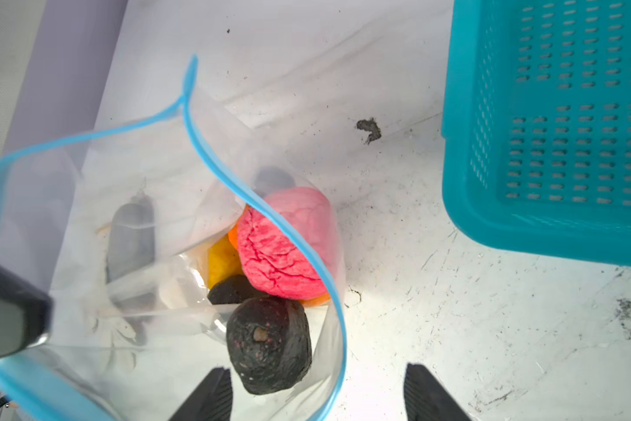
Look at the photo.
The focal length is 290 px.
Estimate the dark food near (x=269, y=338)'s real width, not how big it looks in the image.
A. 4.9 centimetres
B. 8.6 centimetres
A.
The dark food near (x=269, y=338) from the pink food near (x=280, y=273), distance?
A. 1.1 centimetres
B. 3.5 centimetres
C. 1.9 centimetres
B.
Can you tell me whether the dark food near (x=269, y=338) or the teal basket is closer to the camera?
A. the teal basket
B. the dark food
B.
